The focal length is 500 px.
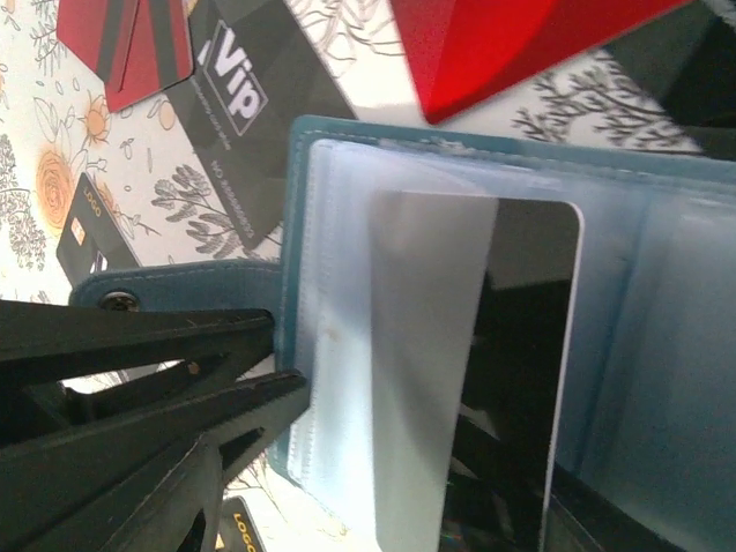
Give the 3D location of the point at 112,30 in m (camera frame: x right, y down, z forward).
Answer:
(-0.090, -0.087, 0.170)

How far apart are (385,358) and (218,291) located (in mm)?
57

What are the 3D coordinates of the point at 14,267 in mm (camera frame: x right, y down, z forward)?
(-195, -5, 263)

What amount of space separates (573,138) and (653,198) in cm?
1.8

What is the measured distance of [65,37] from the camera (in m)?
0.190

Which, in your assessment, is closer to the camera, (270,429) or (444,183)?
(444,183)

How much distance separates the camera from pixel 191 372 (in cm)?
13.8

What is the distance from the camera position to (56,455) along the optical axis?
8.8 cm

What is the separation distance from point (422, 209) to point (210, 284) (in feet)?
0.230

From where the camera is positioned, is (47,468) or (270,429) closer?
(47,468)

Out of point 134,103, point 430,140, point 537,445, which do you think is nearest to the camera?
point 537,445

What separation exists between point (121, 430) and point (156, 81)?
0.379ft

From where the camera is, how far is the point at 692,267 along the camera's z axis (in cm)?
8.0

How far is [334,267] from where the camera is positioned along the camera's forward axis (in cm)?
11.5

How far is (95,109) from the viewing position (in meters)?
0.187

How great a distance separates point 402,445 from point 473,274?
1.64 inches

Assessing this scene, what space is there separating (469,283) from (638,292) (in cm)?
2.8

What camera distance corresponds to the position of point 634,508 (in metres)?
0.090

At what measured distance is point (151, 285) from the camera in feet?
0.424

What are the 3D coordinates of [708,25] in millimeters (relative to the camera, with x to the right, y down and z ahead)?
(52, -38, 77)

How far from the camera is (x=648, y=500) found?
88mm

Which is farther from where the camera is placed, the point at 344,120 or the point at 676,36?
the point at 344,120

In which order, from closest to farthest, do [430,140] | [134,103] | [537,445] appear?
1. [537,445]
2. [430,140]
3. [134,103]
